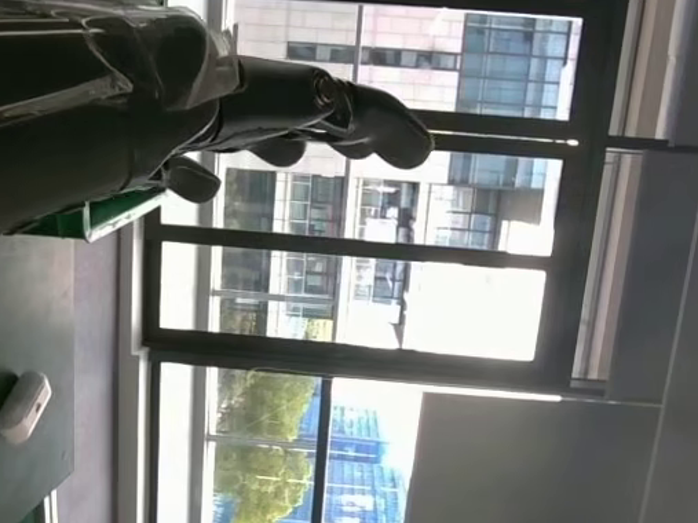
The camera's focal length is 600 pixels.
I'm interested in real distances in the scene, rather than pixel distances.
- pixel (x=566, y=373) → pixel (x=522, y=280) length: 0.36 m.
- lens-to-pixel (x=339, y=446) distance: 2.21 m.
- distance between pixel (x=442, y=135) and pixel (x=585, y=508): 1.41 m.
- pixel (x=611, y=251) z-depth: 2.02 m.
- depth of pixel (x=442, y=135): 2.05 m.
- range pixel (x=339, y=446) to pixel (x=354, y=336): 0.43 m.
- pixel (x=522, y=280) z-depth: 2.10 m.
